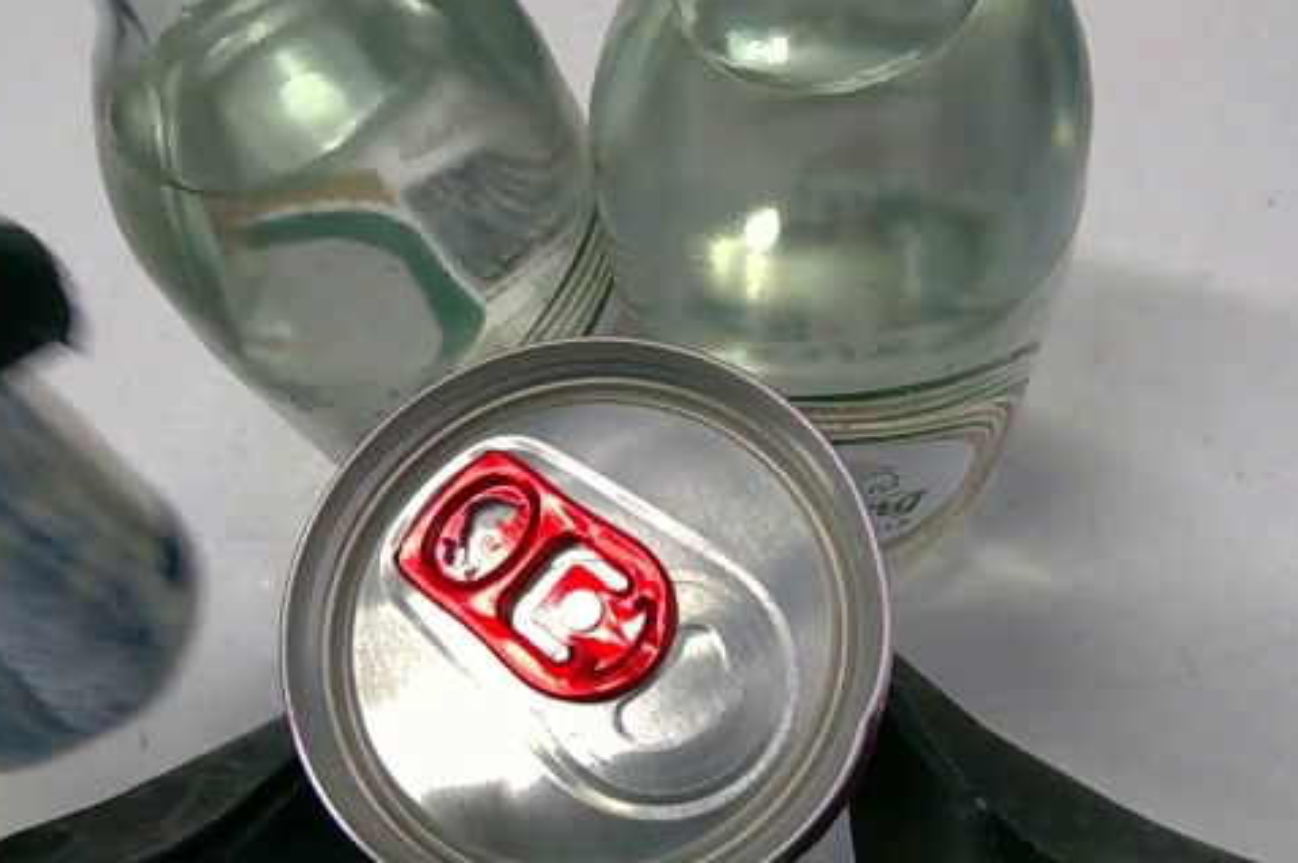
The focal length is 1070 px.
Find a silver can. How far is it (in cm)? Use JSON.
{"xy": [585, 660], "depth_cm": 8.8}
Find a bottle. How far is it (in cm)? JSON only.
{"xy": [843, 115], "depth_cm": 10.6}
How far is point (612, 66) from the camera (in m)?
0.128
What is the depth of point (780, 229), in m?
0.116
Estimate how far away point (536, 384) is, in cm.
9.7
